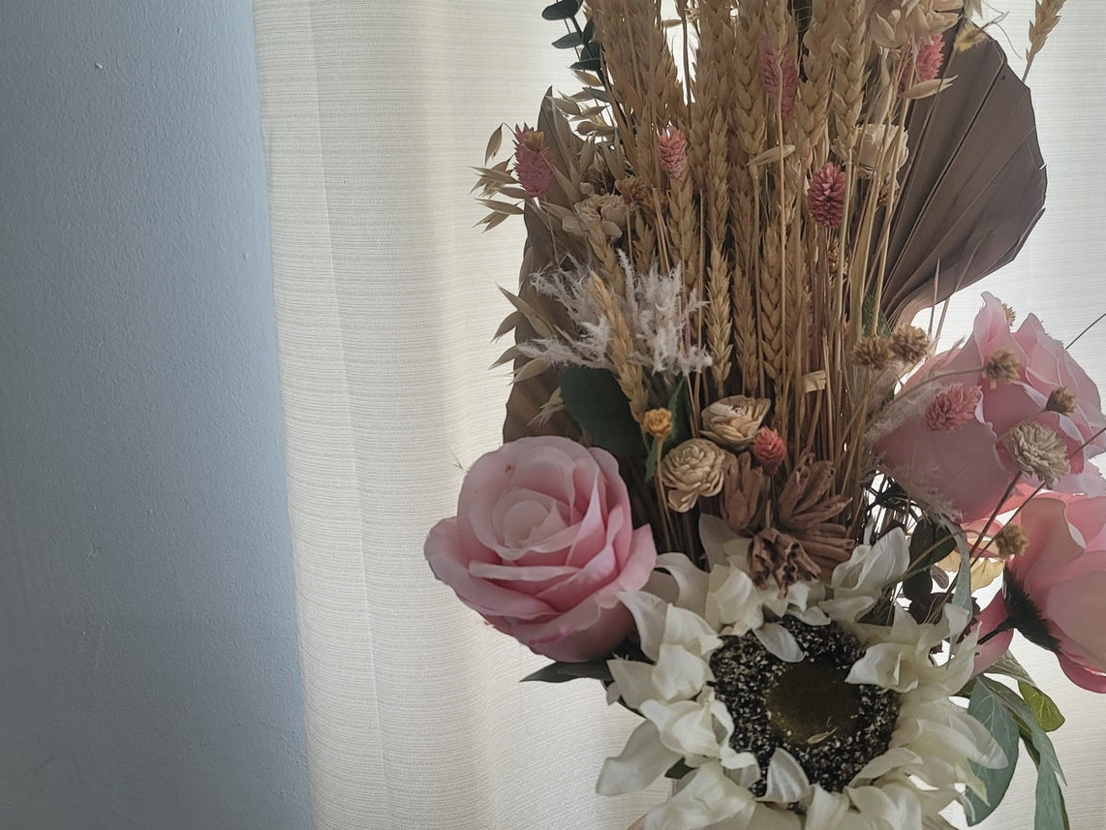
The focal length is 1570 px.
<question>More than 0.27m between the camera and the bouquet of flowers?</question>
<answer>Yes.</answer>
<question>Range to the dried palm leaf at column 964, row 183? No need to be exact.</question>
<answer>About 0.71m from the camera.</answer>
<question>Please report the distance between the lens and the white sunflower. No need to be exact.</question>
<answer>It's 0.65m away.</answer>
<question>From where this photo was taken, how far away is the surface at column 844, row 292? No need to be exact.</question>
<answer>Around 0.68m.</answer>
